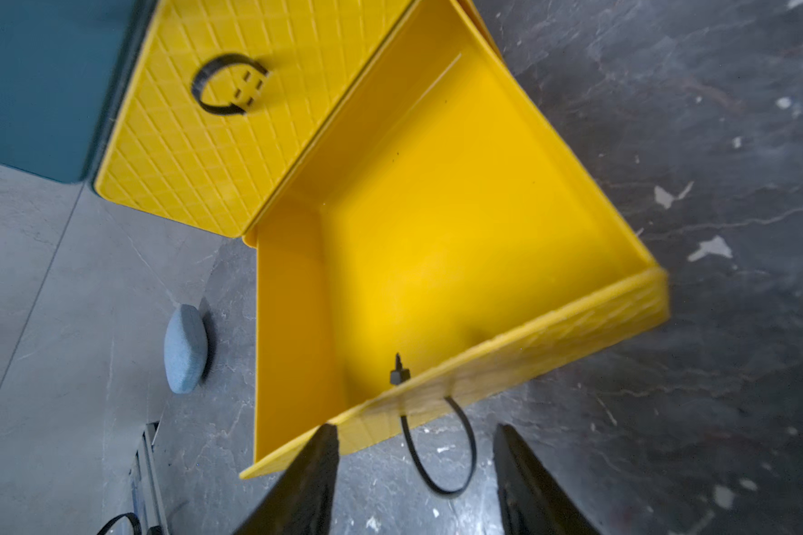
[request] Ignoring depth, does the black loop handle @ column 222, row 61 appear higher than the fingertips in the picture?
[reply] Yes.
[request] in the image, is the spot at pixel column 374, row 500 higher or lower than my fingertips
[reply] Lower.
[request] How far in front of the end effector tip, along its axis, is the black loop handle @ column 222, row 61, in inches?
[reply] 3.4in.
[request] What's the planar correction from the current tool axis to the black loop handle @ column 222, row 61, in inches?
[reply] 3.3in left; 4.0in up.
